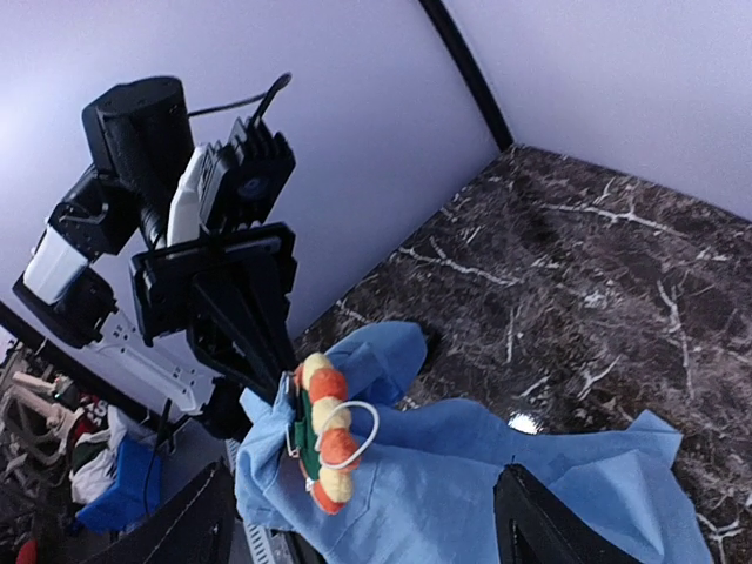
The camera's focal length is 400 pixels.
| the light blue garment seen at (421, 505) target offset from the jaw tips | 0.031 m to the right / 0.115 m down / 0.067 m forward |
